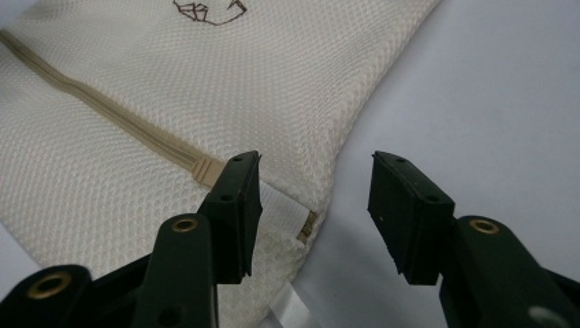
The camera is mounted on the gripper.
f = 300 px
Q: Along the viewing direction, how far away is the surface at <430, 298> (centimeters)? Digits only.
A: 10.9
Q: I'd like the distance from the camera to the surface at <234, 137>. Answer in centimeters. Digits only.
A: 14.4
Q: Which one's nearer, the surface at <315, 101> or the surface at <215, 170>?
A: surface at <215, 170>
Q: Quick one: depth of the surface at <300, 52> (centimeters)? Digits only.
A: 17.8
Q: Give me the depth of the surface at <270, 140>. Answer in centimeters. Digits only.
A: 14.3
Q: how far away is the surface at <196, 202> from the camera in this shot
Answer in centimeters. Digits only.
A: 12.4
